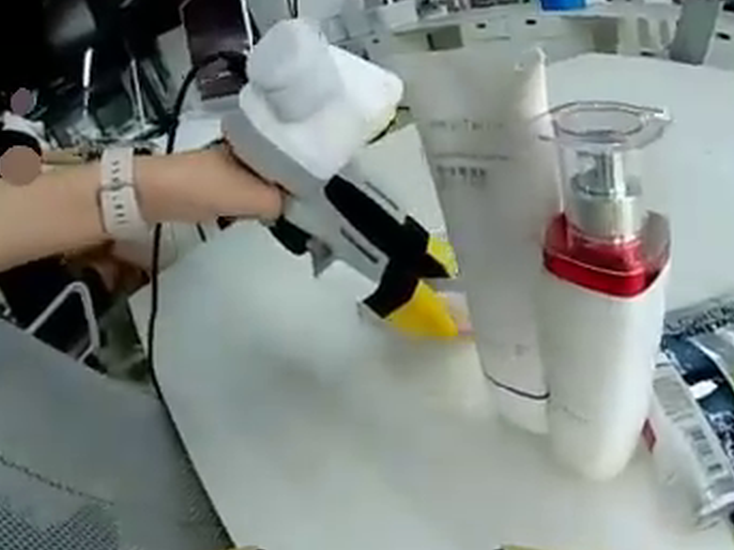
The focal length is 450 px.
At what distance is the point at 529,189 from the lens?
0.14 metres

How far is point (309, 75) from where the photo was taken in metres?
0.18

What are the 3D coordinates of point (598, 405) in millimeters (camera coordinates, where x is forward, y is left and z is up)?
(147, -86, -46)

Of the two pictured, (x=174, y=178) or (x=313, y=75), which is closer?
(x=313, y=75)

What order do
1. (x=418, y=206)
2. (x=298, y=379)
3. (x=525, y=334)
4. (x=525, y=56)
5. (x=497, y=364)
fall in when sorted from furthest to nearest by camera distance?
(x=418, y=206) > (x=298, y=379) > (x=497, y=364) > (x=525, y=334) > (x=525, y=56)

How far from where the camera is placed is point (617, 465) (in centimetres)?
16.9

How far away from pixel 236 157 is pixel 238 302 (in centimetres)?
23.5

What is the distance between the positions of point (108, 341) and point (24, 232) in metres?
1.57

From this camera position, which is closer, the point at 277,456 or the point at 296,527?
the point at 296,527

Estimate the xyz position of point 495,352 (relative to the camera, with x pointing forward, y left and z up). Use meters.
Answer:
(0.198, -0.059, -0.034)

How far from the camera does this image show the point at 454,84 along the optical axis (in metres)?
0.14

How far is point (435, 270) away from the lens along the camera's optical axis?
29.7cm

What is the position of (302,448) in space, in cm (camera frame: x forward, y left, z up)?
(25.9, 4.0, -10.5)

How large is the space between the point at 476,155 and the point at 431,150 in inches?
0.81

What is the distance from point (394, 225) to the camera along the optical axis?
0.29 m

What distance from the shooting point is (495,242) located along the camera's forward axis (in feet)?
0.53

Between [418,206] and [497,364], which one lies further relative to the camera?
[418,206]

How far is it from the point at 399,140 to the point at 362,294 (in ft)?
1.28

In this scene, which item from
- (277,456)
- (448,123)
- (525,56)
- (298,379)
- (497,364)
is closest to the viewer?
(525,56)

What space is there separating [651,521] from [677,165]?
1.299 ft

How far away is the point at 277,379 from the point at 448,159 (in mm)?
221

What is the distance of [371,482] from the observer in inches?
8.81

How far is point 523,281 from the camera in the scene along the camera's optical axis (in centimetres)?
16.2
